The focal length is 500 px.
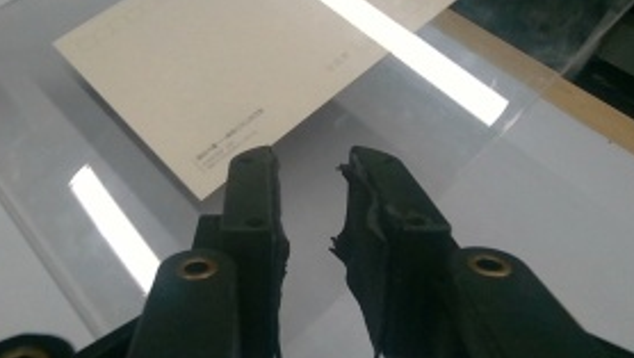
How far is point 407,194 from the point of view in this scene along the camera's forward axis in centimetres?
8.7

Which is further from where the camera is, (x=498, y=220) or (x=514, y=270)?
(x=498, y=220)

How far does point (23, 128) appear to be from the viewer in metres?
0.23

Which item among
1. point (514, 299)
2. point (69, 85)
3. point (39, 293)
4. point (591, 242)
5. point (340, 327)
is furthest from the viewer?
point (591, 242)

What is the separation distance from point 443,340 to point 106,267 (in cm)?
16.1

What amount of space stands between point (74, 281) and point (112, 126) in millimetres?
91

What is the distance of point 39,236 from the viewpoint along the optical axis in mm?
197

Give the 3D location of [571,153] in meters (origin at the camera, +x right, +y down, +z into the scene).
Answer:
(0.174, -0.018, 0.358)

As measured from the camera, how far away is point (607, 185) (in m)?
0.35

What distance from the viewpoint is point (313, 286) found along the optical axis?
0.722ft

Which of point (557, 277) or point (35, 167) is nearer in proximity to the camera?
point (35, 167)

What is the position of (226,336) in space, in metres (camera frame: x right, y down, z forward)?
(-0.010, 0.018, 0.057)

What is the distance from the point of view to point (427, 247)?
0.08 metres

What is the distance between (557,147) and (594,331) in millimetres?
146

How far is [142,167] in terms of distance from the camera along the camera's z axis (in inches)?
9.32

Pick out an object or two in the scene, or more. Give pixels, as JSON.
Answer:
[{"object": "card", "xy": [242, 44]}]

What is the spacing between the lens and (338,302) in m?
0.22

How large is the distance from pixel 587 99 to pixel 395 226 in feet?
1.46
